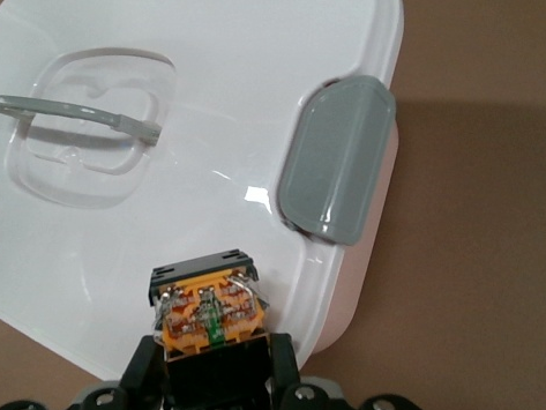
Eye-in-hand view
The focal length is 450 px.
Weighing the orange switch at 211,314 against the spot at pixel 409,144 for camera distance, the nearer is the orange switch at 211,314.
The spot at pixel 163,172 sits 217 millimetres from the camera.
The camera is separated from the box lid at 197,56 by 233 millimetres.
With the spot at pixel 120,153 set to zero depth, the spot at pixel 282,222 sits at -69 millimetres.
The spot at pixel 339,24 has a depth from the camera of 190 millimetres.
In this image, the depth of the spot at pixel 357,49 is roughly 183 millimetres.
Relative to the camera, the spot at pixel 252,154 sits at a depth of 190 millimetres.
